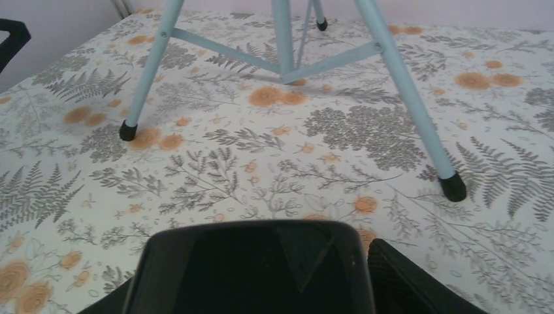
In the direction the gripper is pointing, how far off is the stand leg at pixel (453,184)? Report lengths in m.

approx. 0.147 m

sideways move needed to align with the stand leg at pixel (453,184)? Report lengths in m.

0.150 m right

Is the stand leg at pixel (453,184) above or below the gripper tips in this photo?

above

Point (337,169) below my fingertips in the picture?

no

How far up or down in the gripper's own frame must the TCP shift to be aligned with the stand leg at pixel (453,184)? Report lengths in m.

0.055 m down

